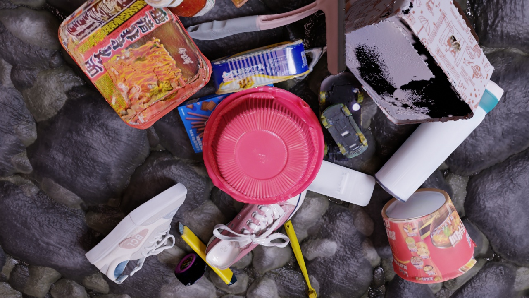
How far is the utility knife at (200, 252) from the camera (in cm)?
72.1
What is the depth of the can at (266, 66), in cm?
56.5
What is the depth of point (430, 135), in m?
0.566
